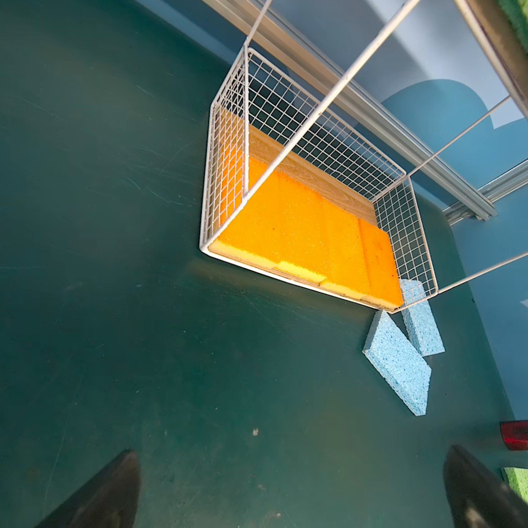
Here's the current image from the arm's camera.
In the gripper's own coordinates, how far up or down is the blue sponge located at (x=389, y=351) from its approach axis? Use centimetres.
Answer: Move 16.0 cm down.
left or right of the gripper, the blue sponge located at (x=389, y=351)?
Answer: right
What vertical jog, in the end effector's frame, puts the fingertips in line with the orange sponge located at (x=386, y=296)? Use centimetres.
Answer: Shift 10.2 cm down.
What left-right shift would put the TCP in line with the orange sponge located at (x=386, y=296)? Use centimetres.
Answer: Estimate: 12.5 cm right.
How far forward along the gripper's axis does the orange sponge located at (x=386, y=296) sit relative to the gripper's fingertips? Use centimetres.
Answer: 28.0 cm.
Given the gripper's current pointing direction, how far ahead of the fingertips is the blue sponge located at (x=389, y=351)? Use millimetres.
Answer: Estimated 251 mm.
